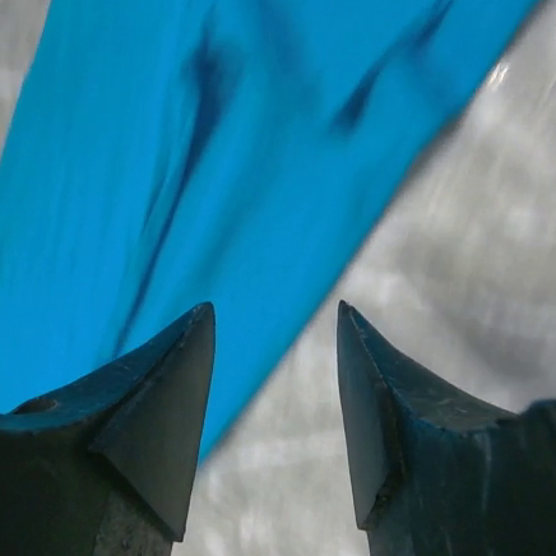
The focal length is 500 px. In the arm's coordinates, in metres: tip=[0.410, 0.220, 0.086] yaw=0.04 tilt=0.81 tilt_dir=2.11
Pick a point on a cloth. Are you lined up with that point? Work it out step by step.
Cloth: pixel (228, 109)
Where the gripper would land if it went straight down: (356, 270)
Error right in the picture ≈ -0.057 m
Error up in the picture ≈ 0.067 m
Picture right, in the arm's axes = (cos(yaw), sin(yaw)) = (cos(0.04), sin(0.04)) = (0.999, 0.040)
Picture up, in the arm's axes = (-sin(yaw), cos(yaw)) = (-0.040, 0.999)
Move = error right · picture right + error up · picture up = -0.057 · (0.999, 0.040) + 0.067 · (-0.040, 0.999) = (-0.060, 0.065) m
Goal = tip + move = (0.410, 0.220) + (-0.060, 0.065) = (0.350, 0.285) m
Length of the move = √((-0.060)² + 0.065²) = 0.088 m
Lined up (within 0.02 m)? 0.088 ≥ 0.02, so no
